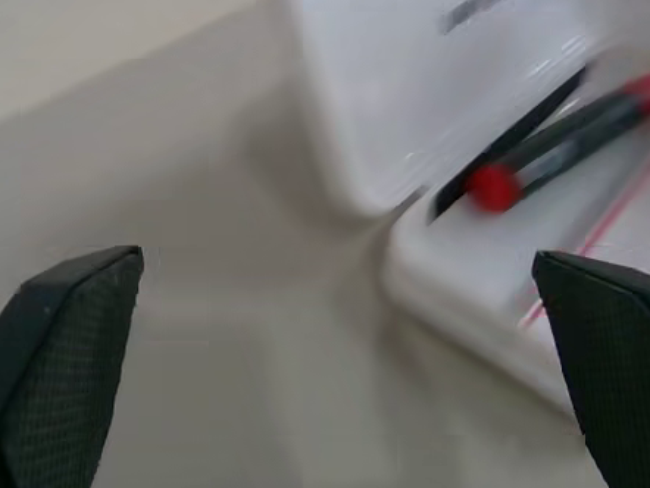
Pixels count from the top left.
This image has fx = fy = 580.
I wonder if the spot at pixel (369,446) is further away from the camera than the spot at pixel (597,109).
Options: No | Yes
No
I wonder if the spot at pixel (596,85) is further away from the camera than the spot at pixel (602,222).
Options: No | Yes
Yes
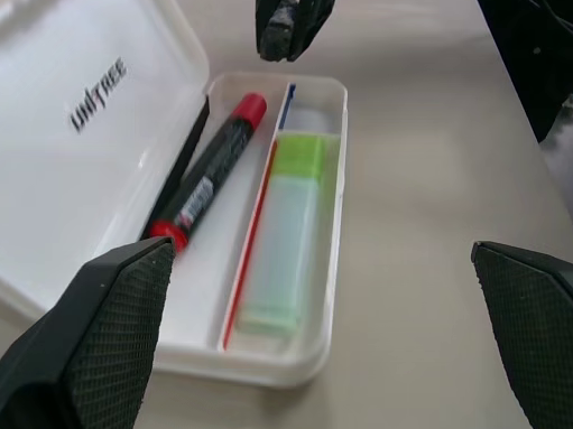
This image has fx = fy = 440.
I wonder if the spot at pixel (102,214) is further away from the camera than the spot at pixel (8,22).
Options: Yes | No
Yes
I wonder if the spot at pixel (128,183) is further away from the camera than the spot at pixel (48,42).
Options: No | Yes
Yes
